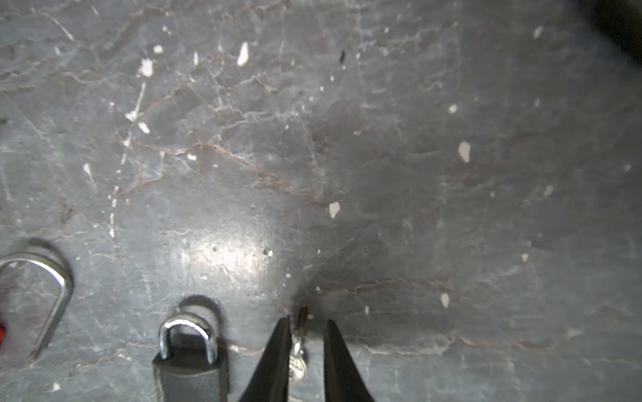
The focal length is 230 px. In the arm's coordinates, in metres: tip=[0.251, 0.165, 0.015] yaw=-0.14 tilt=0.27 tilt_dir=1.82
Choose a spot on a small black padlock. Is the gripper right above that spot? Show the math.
Small black padlock: pixel (190, 372)
Where the gripper would land: (306, 317)
Error right in the picture ~ -0.050 m
Error up in the picture ~ -0.020 m
Picture right, in the arm's axes = (cos(yaw), sin(yaw)) = (cos(-0.14), sin(-0.14)) = (0.990, -0.140)
Picture up, in the arm's axes = (-sin(yaw), cos(yaw)) = (0.140, 0.990)
Move = error right * picture right + error up * picture up = -0.050 * (0.990, -0.140) + (-0.020) * (0.140, 0.990) = (-0.052, -0.013) m
Target = tip + move = (0.251, 0.165) + (-0.052, -0.013) = (0.199, 0.152) m
Length of the move = sqrt((-0.052)**2 + (-0.013)**2) = 0.054 m
Lined up (within 0.02 m)? 0.054 >= 0.02, so no
